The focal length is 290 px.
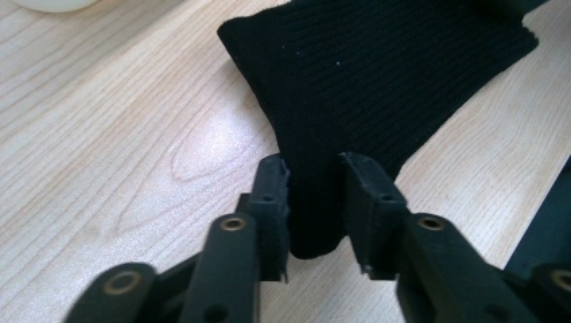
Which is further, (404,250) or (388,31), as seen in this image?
(388,31)

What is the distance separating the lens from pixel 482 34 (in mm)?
147

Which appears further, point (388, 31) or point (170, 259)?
point (388, 31)

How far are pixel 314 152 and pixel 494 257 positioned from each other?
95 mm

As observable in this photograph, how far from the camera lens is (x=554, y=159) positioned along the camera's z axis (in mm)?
140

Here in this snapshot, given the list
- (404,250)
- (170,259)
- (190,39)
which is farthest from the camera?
(190,39)

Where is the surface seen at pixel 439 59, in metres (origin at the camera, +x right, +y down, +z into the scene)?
(0.071, -0.047, 0.134)

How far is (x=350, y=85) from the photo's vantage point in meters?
0.12

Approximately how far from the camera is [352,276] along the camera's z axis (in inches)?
4.55

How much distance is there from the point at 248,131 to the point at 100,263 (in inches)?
2.95

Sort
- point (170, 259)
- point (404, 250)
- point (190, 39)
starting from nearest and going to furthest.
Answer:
point (404, 250), point (170, 259), point (190, 39)

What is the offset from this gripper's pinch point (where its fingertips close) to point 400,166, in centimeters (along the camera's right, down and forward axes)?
(3.8, -0.6, 0.6)

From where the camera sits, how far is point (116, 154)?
0.12 metres

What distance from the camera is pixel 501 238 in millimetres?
127

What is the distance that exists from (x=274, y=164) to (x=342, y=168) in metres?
0.02

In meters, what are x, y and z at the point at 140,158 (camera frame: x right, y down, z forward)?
(-0.058, -0.001, 0.117)

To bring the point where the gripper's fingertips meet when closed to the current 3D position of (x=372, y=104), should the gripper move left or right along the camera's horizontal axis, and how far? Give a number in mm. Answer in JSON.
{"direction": "right", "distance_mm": 24}

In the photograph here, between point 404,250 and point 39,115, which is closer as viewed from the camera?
point 404,250

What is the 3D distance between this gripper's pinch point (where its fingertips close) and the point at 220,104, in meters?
0.05

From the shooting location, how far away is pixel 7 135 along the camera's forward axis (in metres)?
0.11

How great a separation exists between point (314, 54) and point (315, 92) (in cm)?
1.8

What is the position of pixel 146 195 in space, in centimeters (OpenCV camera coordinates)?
(-5.5, 1.3, 11.4)

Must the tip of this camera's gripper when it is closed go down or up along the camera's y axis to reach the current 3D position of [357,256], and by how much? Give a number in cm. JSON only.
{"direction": "down", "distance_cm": 1.9}

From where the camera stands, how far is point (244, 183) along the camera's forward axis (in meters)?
0.12

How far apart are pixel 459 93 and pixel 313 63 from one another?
0.07 metres

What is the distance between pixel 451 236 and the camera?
0.212ft
